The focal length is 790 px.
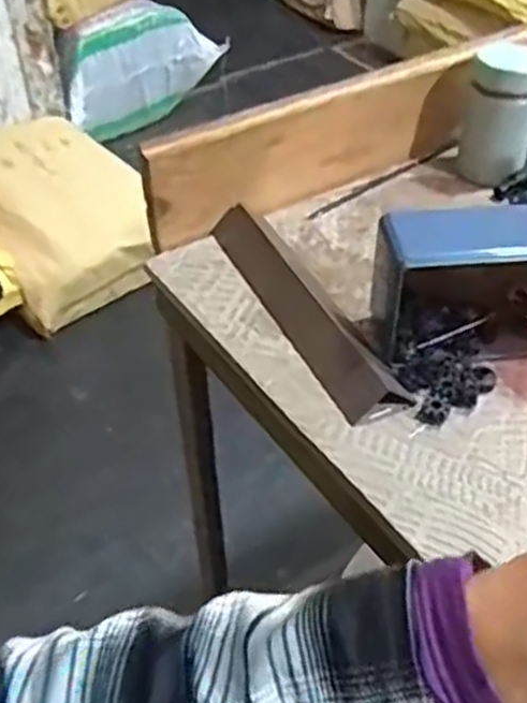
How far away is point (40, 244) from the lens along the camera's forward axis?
6.187 ft

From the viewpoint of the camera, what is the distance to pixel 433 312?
58.2 centimetres

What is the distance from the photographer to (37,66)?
91.32 inches

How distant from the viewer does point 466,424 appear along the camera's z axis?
0.529 m

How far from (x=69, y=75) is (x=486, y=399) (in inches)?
86.08

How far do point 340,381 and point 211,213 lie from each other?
0.218 meters

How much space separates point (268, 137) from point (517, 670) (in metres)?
0.536

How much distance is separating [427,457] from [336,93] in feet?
1.141

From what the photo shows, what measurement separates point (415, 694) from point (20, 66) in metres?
2.432

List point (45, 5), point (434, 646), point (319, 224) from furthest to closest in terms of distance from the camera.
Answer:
point (45, 5)
point (319, 224)
point (434, 646)

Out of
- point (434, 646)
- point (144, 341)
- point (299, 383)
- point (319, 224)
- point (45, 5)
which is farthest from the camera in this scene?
point (45, 5)

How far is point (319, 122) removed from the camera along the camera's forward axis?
2.263 ft

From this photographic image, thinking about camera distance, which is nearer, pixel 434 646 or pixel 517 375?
pixel 434 646

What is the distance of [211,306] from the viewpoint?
61.9 centimetres

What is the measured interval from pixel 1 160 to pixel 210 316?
160.4 cm

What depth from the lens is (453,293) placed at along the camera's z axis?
1.948 feet

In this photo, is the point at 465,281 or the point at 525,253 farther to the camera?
the point at 465,281

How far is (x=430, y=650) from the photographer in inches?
8.43

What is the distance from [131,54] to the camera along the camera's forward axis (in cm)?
243.7

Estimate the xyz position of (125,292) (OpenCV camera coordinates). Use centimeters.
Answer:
(-33.6, -14.5, 194.6)

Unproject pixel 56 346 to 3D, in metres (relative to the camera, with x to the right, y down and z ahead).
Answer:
(-0.492, -0.015, 1.916)

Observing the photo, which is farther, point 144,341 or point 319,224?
point 144,341

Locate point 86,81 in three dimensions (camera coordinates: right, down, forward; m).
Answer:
(-0.547, -0.839, 2.451)
